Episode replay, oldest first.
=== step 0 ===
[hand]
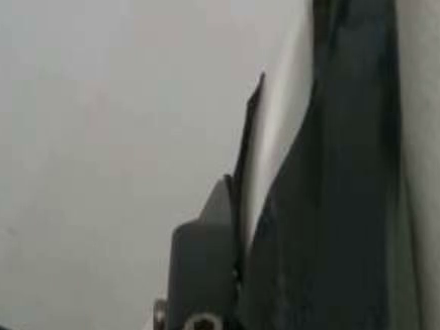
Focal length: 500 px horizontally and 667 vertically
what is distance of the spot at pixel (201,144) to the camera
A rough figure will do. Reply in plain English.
From where the picture was taken, the spot at pixel (201,144) is about 49 centimeters away.
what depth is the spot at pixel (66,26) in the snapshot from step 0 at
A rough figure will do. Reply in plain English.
The spot at pixel (66,26) in the snapshot from step 0 sits 44 centimeters from the camera.
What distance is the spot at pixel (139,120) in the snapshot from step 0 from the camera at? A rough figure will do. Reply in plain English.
Looking through the camera, the spot at pixel (139,120) in the snapshot from step 0 is about 48 centimeters away.
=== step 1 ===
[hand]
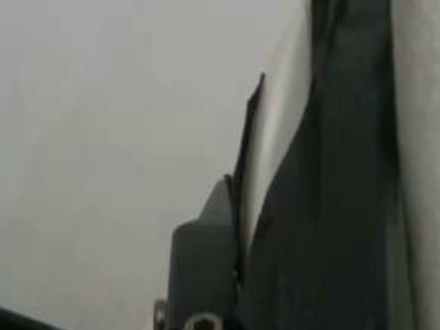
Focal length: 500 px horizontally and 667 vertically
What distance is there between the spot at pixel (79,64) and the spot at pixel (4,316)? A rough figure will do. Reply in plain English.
A straight line from the spot at pixel (79,64) to the spot at pixel (4,316) would be 30 centimeters long.
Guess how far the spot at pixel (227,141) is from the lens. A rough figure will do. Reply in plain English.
From the viewpoint of this photo, the spot at pixel (227,141) is 49 centimeters away.
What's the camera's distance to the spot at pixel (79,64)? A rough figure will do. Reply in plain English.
In this image, the depth of the spot at pixel (79,64) is roughly 45 centimeters.
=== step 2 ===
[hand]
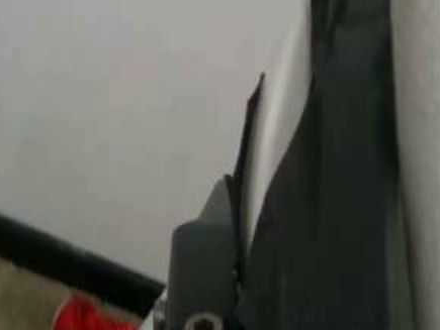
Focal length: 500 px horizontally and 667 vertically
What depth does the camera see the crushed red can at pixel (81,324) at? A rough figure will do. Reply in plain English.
The camera sees the crushed red can at pixel (81,324) at a depth of 57 centimeters.
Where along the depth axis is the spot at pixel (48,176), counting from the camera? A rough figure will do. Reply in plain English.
In camera coordinates, the spot at pixel (48,176) has a depth of 56 centimeters.
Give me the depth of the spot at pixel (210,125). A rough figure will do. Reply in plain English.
From the viewpoint of this photo, the spot at pixel (210,125) is 52 centimeters away.
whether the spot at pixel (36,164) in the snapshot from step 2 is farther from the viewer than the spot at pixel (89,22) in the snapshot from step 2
Yes.
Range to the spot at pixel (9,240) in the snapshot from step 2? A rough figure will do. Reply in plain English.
The picture puts the spot at pixel (9,240) in the snapshot from step 2 at a depth of 61 centimeters.
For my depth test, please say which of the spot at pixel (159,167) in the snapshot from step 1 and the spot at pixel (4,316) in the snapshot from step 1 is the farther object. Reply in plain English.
Comparing the spot at pixel (4,316) in the snapshot from step 1 and the spot at pixel (159,167) in the snapshot from step 1, the more distant object is the spot at pixel (4,316) in the snapshot from step 1.
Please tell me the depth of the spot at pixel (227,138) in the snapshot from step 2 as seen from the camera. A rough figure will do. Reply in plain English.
Seen from the camera, the spot at pixel (227,138) in the snapshot from step 2 lies at a depth of 53 centimeters.
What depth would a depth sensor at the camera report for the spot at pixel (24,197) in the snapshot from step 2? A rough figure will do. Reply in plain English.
The scene depth at the spot at pixel (24,197) in the snapshot from step 2 is 58 centimeters.
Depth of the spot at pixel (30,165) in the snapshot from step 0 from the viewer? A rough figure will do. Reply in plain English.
The camera sees the spot at pixel (30,165) in the snapshot from step 0 at a depth of 50 centimeters.
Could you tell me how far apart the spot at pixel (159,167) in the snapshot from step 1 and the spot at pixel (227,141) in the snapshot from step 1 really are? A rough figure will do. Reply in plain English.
The segment joining the spot at pixel (159,167) in the snapshot from step 1 and the spot at pixel (227,141) in the snapshot from step 1 has a length of 7 centimeters.
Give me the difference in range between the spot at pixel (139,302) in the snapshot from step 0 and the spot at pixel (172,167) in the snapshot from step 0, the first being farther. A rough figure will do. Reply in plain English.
How much farther the spot at pixel (139,302) in the snapshot from step 0 is than the spot at pixel (172,167) in the snapshot from step 0 from the camera: 8 centimeters.
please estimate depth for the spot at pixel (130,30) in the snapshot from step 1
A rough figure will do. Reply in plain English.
The depth of the spot at pixel (130,30) in the snapshot from step 1 is 44 centimeters.
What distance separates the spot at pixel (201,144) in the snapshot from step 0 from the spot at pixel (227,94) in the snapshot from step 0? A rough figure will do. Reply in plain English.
Straight-line distance, the spot at pixel (201,144) in the snapshot from step 0 to the spot at pixel (227,94) in the snapshot from step 0: 5 centimeters.
